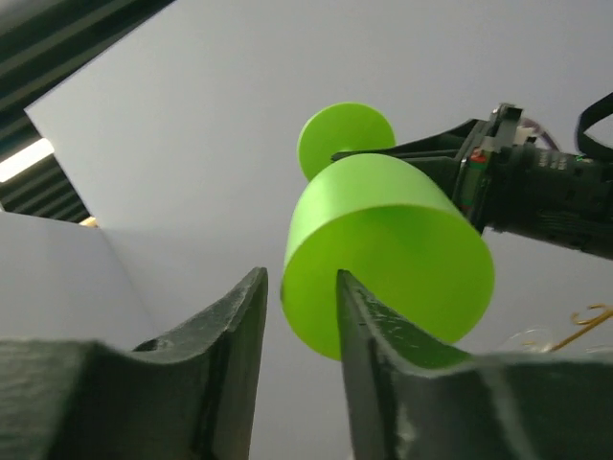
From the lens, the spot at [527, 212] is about 22.2 centimetres away.
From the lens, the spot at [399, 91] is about 74.0 centimetres away.
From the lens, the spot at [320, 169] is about 28.3 centimetres away.
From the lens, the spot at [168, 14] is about 79.0 centimetres away.
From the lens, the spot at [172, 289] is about 75.6 centimetres away.
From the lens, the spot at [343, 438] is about 70.4 centimetres away.
